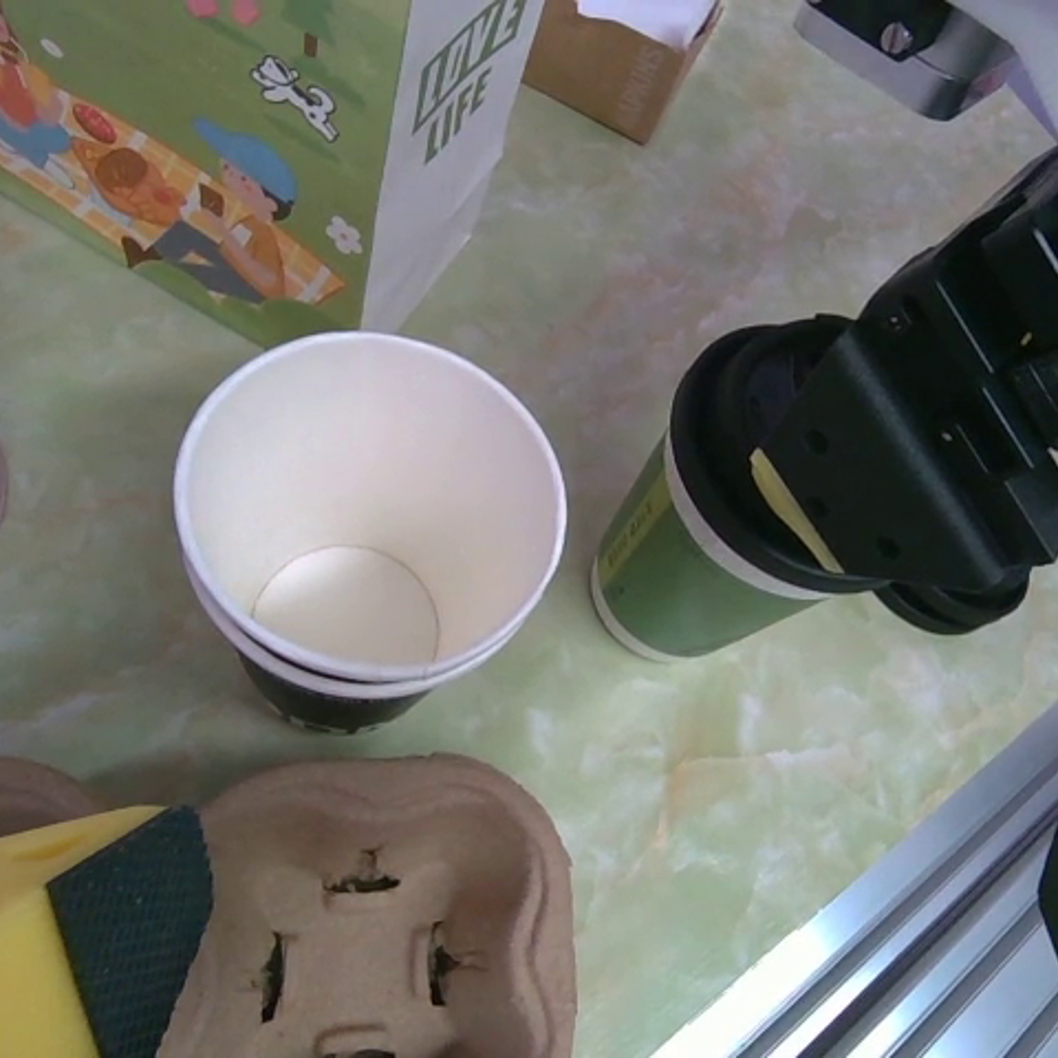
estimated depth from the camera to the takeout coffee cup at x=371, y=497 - 27.4 centimeters
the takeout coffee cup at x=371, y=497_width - 8.6 centimeters
